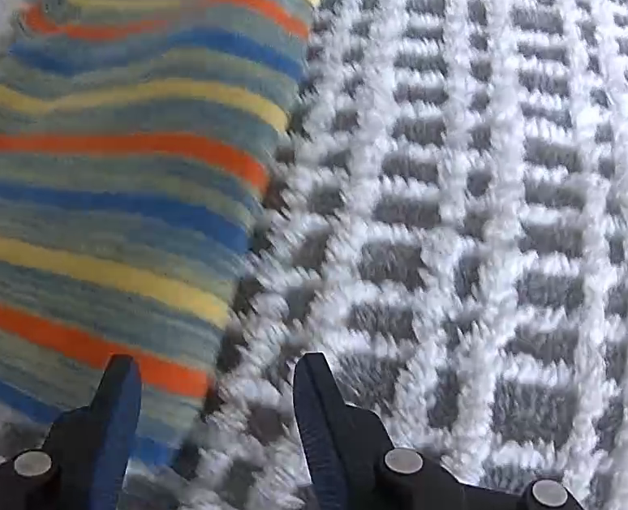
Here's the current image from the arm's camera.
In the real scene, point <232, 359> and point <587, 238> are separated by 5 inches, point to point.
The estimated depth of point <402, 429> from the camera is 6 inches.
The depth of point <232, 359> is 7 inches.
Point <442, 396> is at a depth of 6 inches.
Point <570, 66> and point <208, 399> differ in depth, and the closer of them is point <208, 399>.
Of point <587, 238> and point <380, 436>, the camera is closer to point <380, 436>.
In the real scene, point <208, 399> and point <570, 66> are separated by 8 inches, point to point.
